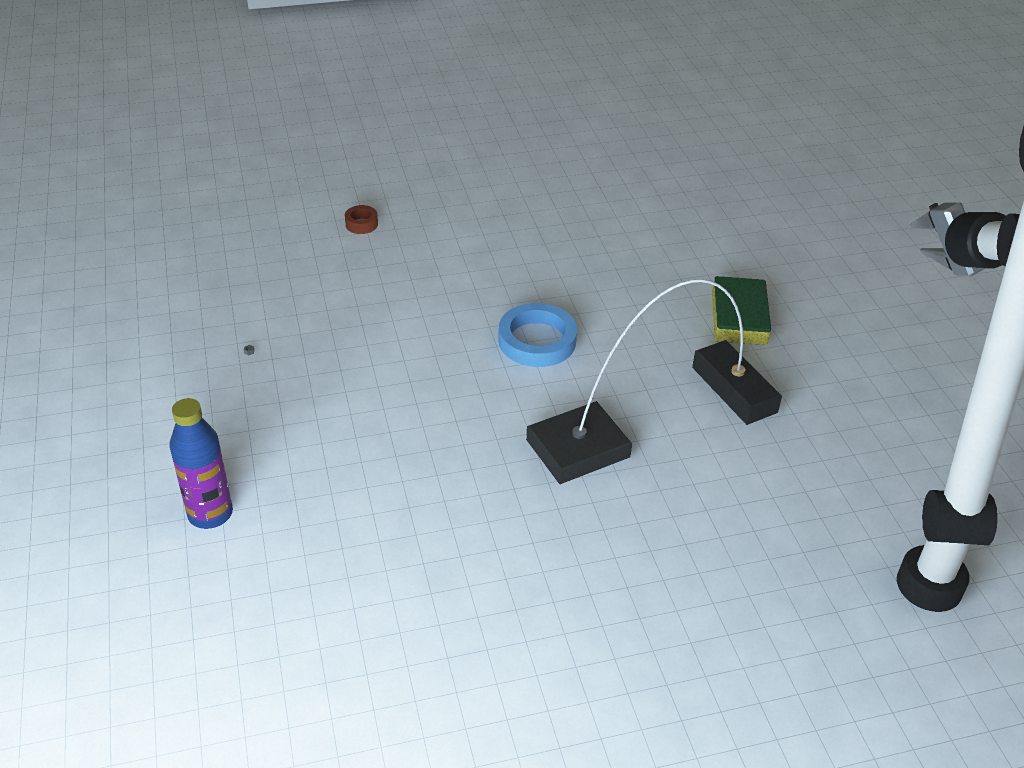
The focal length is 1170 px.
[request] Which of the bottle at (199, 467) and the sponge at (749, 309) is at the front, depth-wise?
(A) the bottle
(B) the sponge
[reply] (A)
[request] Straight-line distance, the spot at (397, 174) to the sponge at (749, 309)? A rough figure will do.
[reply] 2 feet
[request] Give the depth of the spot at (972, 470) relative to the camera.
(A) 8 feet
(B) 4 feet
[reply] (B)
